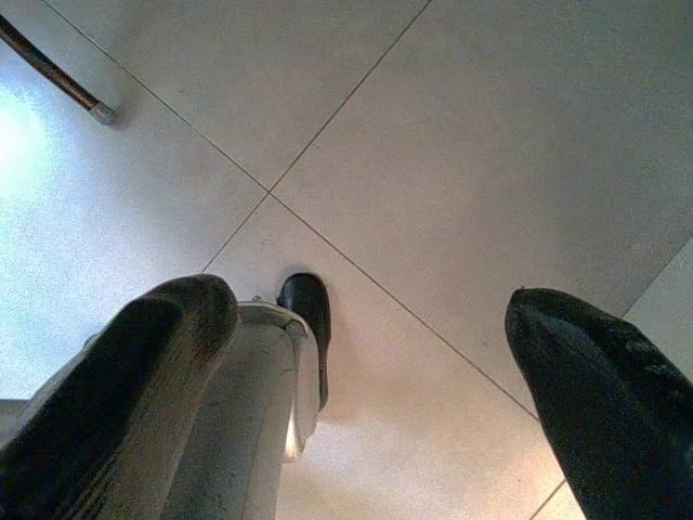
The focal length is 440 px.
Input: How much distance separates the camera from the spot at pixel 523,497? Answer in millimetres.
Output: The depth is 629 mm.
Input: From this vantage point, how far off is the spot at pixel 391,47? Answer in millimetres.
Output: The camera is 612 mm from the spot at pixel 391,47.
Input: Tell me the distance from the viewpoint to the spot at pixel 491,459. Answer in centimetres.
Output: I'd estimate 62.7 cm.
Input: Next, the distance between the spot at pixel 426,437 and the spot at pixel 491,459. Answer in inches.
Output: My estimate is 3.9 in.
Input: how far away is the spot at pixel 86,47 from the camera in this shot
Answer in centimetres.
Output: The depth is 62.4 cm.
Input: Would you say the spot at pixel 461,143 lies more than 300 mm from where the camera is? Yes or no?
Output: Yes.
